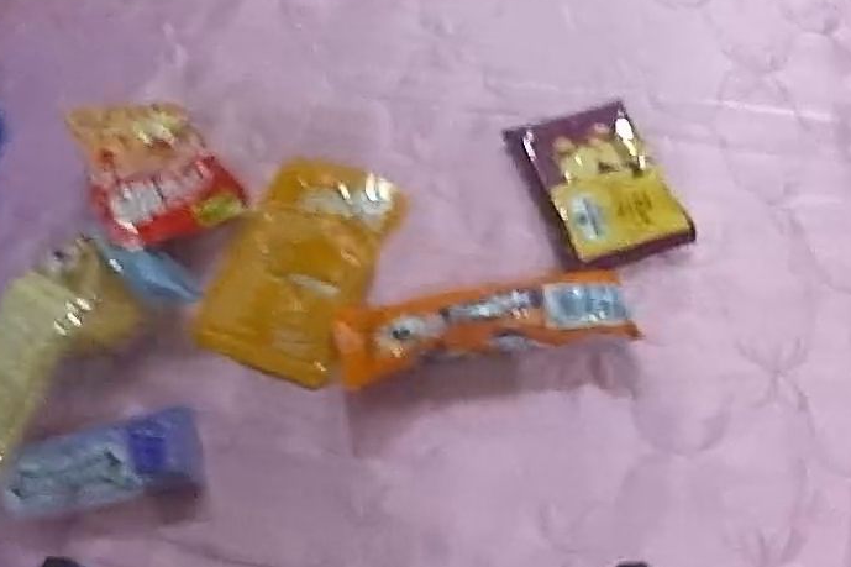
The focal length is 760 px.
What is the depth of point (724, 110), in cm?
28.7
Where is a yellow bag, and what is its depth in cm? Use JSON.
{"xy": [299, 271], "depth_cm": 29.0}
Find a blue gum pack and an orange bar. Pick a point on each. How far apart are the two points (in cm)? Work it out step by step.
Blue gum pack: at (108, 465), depth ≈ 26.4 cm
Orange bar: at (484, 316), depth ≈ 25.2 cm
Difference across the image ≈ 14.3 cm
Depth difference = 26.4 − 25.2 = 1.2 cm
Straight-line distance = √(difference across the image² + depth difference²) = √(14.3² + 1.2²) = 14.4 cm
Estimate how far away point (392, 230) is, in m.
0.296
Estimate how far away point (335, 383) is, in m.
0.278
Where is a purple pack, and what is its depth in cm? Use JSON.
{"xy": [598, 184], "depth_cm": 27.0}
